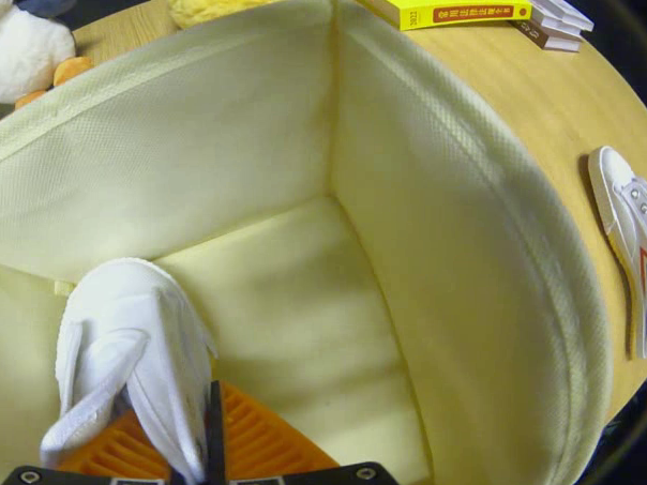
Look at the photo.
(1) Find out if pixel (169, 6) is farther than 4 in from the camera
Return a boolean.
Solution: true
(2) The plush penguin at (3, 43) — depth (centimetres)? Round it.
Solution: 18 cm
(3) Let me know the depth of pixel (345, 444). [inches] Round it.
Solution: 8 in
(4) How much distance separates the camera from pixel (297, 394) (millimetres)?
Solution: 214 mm
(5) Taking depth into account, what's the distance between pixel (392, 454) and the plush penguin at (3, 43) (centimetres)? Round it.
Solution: 53 cm
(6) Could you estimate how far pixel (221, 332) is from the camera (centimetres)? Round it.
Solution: 22 cm
